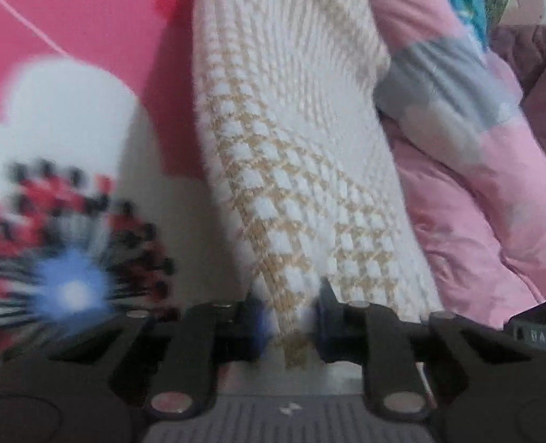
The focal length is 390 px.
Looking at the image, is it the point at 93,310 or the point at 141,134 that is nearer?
the point at 93,310

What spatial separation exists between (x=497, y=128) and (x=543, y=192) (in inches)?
5.23

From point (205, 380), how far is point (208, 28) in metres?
0.20

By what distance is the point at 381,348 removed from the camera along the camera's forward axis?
0.259 feet

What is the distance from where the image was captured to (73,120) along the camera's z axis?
0.580 ft

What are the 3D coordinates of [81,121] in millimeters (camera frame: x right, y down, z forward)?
(-99, -49, 180)

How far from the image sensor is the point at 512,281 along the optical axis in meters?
0.49

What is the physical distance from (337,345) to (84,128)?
0.16m

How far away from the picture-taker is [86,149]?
182 millimetres

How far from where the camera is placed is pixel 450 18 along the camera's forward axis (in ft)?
1.48

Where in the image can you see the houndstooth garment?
(285, 110)

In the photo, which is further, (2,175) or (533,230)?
(533,230)

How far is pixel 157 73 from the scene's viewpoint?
23.0cm

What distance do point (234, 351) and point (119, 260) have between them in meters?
0.12

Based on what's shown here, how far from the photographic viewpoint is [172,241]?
0.719 feet

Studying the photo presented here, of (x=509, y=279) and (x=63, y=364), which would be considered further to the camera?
(x=509, y=279)

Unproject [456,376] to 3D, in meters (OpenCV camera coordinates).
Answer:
(0.037, 0.032, 0.070)

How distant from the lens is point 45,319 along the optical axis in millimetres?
149
